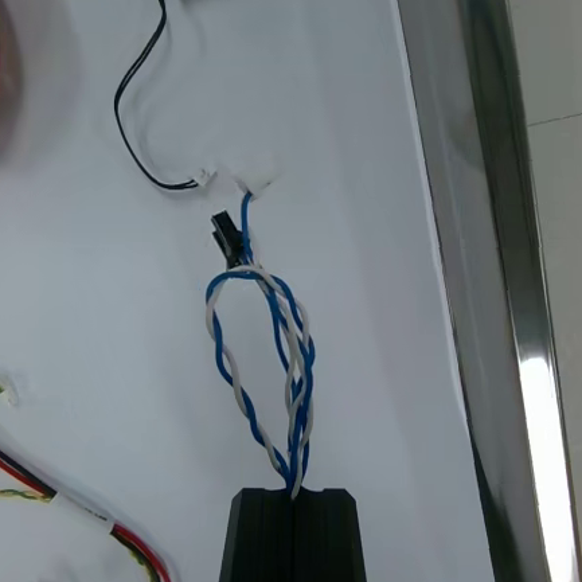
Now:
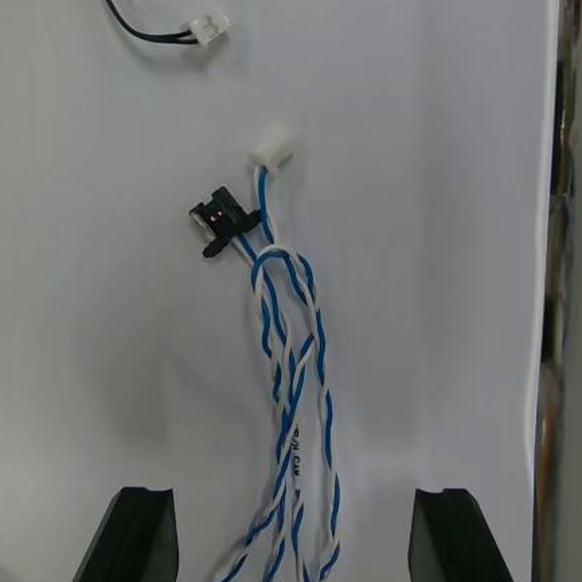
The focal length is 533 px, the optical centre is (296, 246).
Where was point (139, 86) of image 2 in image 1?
[167, 212]
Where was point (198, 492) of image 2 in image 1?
[247, 456]
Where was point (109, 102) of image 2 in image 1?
[151, 224]
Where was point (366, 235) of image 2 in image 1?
[324, 279]
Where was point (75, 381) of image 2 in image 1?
[159, 396]
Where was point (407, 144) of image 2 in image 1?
[339, 218]
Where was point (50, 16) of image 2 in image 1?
[108, 180]
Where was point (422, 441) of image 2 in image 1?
[387, 403]
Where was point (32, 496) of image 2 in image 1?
[144, 472]
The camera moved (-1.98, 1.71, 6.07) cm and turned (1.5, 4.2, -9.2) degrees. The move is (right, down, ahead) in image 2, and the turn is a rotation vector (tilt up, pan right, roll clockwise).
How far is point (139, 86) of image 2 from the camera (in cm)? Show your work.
In image 1: (167, 212)
Lens distortion: small
Without the rotation = (167, 212) rotated by (-1.5, -4.2, 9.2) degrees = (131, 202)
Shift in y = 202 - 86 = 116 px
Pixels from centre = 202 - 246 = -44 px
Depth = (focal length * move down - pixels from centre * move ahead) / shift = (533 * 1.71 - (-44) * 6.07) / 116 = (911.43 - (-267.08)) / 116 = 1178.51 / 116 = 10.2 cm
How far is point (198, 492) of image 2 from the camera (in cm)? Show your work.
In image 1: (247, 456)
Lens distortion: small
Without the rotation = (247, 456) rotated by (-1.5, -4.2, 9.2) degrees = (172, 461)
Shift in y = 461 - 492 = -31 px
Pixels from centre = 461 - 246 = 215 px
Depth = (focal length * move down - pixels from centre * move ahead) / shift = (533 * 1.71 - 215 * 6.07) / (-31) = (911.43 - 1305.05) / (-31) = -393.62 / (-31) = 12.7 cm
